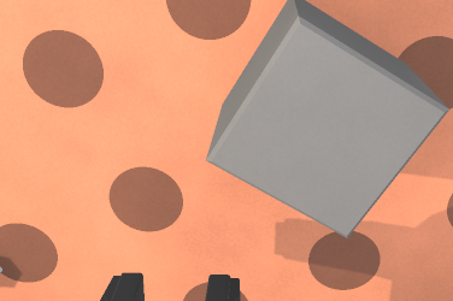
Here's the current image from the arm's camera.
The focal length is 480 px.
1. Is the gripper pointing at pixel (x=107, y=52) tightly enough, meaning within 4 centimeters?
No.
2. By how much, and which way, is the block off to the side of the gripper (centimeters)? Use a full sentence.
The left/right displacement of the block relative to the tool tip is 3.7 centimeters to the right.
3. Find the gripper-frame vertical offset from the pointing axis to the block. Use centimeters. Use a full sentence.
The vertical component of the block's offset from the gripper axis, in the wrist image, is 5.4 centimeters up.
